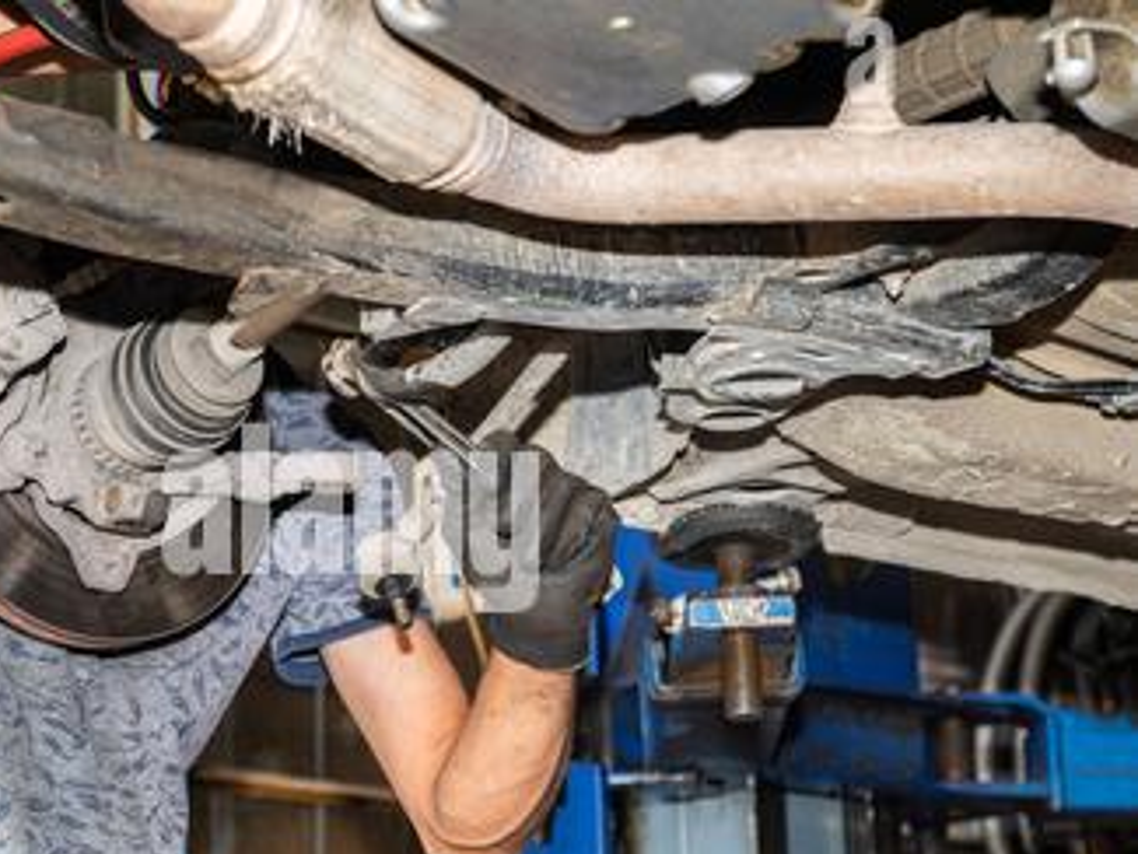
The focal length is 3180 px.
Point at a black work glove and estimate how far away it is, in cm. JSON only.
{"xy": [540, 554], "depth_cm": 241.0}
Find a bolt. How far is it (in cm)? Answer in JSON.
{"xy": [740, 645], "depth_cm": 249.7}
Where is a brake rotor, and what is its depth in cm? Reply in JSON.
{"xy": [54, 586], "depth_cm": 246.3}
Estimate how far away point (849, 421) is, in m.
2.38
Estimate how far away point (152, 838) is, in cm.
260.1
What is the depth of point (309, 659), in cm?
281.7
